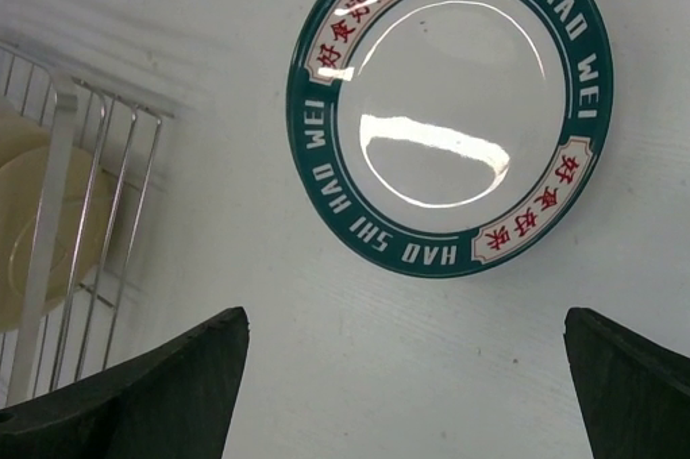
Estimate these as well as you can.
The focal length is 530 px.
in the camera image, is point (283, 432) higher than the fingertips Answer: No.
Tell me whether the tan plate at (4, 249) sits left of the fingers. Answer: Yes
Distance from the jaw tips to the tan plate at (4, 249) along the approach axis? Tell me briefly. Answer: Still 15.2 centimeters.
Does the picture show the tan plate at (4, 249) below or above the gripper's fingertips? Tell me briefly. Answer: The tan plate at (4, 249) appears above the gripper's fingertips in the picture.
